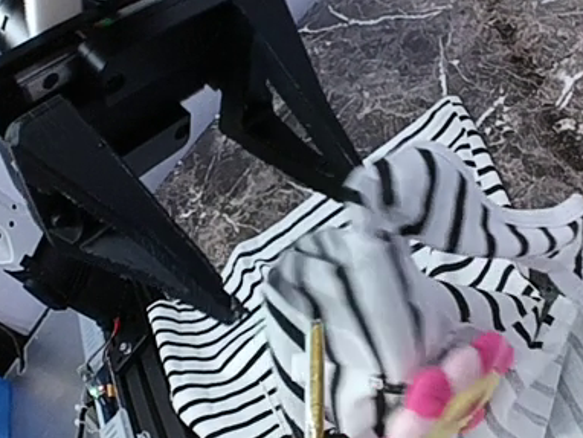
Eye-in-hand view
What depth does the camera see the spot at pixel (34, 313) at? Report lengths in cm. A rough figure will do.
I'd estimate 78 cm.
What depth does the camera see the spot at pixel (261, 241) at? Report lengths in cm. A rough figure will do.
I'd estimate 48 cm.
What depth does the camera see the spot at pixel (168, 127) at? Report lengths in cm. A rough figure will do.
I'd estimate 19 cm.
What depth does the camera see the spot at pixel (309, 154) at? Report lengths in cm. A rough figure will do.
I'd estimate 19 cm.
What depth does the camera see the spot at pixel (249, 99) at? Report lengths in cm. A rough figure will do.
I'd estimate 19 cm.
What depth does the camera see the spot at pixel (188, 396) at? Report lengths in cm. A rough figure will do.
I'd estimate 38 cm.
